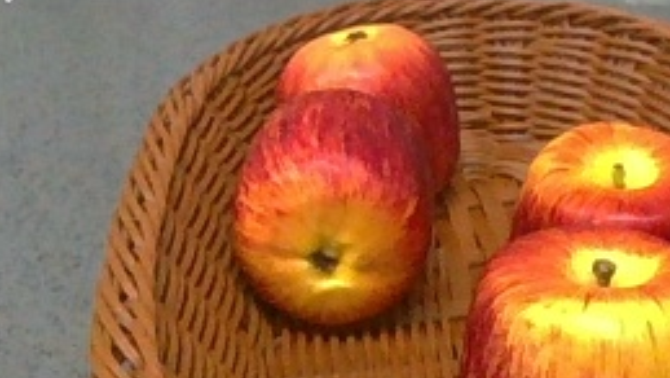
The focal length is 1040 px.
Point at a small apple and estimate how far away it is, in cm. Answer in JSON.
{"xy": [381, 60], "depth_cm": 36.8}
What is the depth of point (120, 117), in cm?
50.0
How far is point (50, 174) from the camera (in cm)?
45.0
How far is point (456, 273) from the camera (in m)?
0.374
